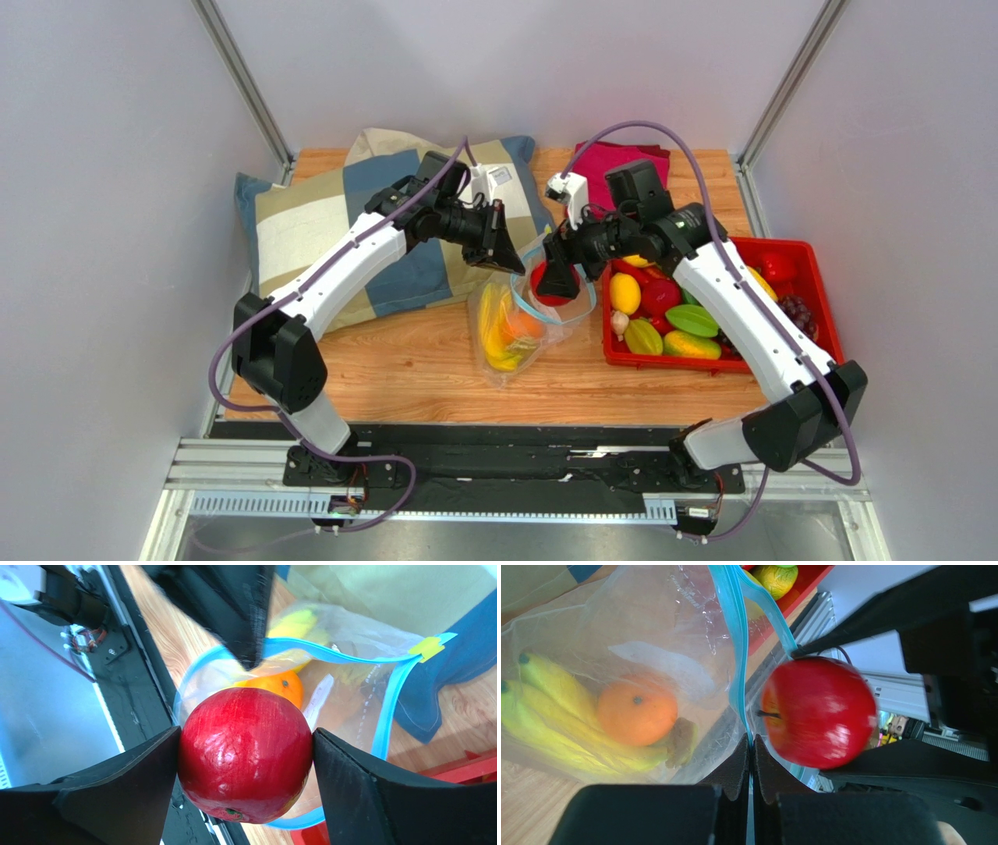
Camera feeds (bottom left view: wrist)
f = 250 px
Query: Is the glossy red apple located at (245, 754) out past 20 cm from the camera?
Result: no
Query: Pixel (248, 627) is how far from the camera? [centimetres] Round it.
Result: 14 cm
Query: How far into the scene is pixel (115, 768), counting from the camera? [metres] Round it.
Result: 0.09 m
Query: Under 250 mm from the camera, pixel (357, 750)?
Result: yes
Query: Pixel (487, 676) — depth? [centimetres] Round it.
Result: 31 cm
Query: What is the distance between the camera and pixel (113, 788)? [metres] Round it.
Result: 0.08 m
